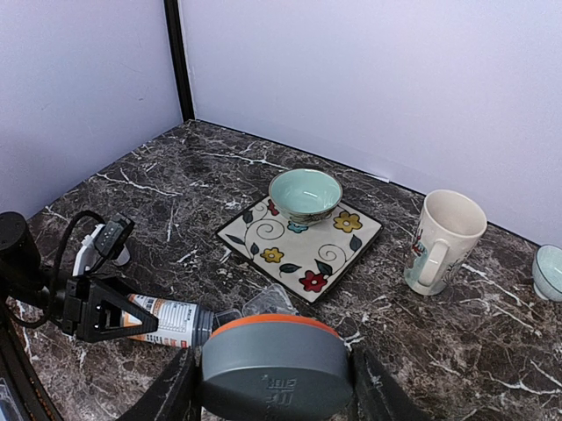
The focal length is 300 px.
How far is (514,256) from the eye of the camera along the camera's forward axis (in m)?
0.439

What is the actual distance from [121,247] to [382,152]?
0.542 metres

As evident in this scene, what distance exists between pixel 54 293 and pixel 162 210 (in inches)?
12.57

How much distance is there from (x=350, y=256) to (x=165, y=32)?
80.0cm

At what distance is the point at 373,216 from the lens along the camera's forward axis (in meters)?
0.538

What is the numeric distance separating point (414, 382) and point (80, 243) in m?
0.607

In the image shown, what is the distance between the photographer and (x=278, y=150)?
2.397ft

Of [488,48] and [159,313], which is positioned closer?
[159,313]

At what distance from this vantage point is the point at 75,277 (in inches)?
10.45

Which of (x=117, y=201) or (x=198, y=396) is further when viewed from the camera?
(x=117, y=201)

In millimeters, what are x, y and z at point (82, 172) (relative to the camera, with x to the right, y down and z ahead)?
(-520, -106, 708)

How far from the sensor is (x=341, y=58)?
1.819 feet

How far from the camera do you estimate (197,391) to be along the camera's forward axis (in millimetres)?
81

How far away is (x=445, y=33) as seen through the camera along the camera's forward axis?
40.4cm

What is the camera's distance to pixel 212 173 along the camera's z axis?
66.3cm

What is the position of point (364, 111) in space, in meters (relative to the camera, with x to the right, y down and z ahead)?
(0.194, -0.210, 0.594)

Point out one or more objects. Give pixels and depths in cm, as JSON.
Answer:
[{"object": "round grey cap", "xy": [274, 355], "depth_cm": 7.6}]

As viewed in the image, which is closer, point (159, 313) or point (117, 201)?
point (159, 313)
